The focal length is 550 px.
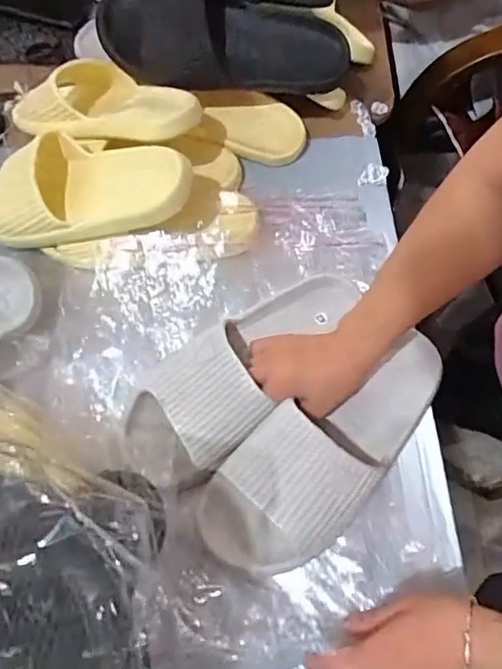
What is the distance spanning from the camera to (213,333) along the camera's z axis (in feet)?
1.70

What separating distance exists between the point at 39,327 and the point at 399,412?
36.0 centimetres

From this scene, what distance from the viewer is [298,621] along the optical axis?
480 mm

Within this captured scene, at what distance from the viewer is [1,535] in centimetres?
31.4

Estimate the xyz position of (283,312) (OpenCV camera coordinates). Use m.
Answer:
(0.034, -0.024, 0.565)

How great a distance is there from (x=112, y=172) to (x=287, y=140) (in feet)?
0.73

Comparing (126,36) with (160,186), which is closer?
(160,186)

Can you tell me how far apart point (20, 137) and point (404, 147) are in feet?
2.58

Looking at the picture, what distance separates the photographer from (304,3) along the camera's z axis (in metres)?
0.64

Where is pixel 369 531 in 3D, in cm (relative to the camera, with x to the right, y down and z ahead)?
(10.6, 17.1, 50.4)

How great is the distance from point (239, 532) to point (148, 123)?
15.90 inches

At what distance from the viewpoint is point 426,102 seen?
0.98 meters

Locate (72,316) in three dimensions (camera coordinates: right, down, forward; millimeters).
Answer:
(-182, -21, 582)

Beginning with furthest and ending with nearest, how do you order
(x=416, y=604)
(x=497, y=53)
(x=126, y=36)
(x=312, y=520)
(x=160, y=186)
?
(x=497, y=53) → (x=126, y=36) → (x=160, y=186) → (x=312, y=520) → (x=416, y=604)

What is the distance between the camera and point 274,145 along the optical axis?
0.66 m

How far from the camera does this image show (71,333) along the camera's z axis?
574 mm

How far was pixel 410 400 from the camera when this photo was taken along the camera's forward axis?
52.2 cm

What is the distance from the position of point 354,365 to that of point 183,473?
184 millimetres

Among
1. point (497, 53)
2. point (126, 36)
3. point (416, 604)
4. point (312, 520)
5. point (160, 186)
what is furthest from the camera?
point (497, 53)

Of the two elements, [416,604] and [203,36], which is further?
[203,36]

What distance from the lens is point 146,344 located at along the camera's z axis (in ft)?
1.88

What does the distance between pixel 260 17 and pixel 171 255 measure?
301 millimetres

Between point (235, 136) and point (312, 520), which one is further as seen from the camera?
point (235, 136)
